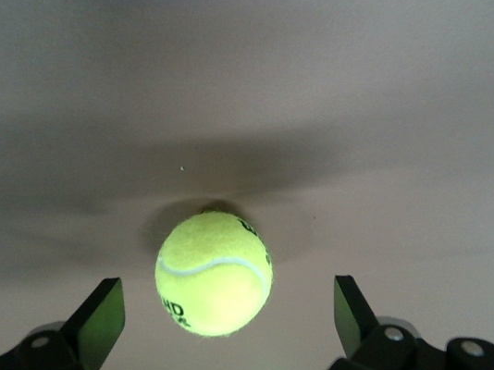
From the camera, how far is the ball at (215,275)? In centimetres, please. Approximately 18.0 cm.
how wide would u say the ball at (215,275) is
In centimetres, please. Approximately 6.2 cm.
